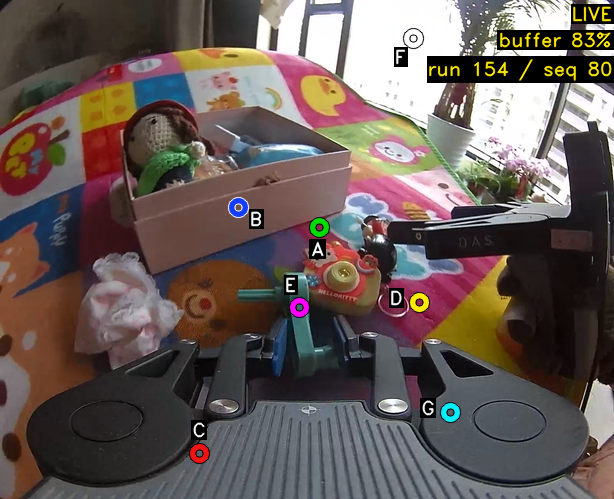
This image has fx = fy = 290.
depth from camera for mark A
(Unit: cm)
27.5 centimeters
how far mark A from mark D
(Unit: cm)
11.7 centimeters
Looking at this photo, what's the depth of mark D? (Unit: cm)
21.5 centimeters
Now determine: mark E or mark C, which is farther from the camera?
Mark E
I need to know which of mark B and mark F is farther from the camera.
Mark F
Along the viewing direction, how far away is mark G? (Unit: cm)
5.5 centimeters
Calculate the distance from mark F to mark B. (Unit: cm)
254.8 centimeters
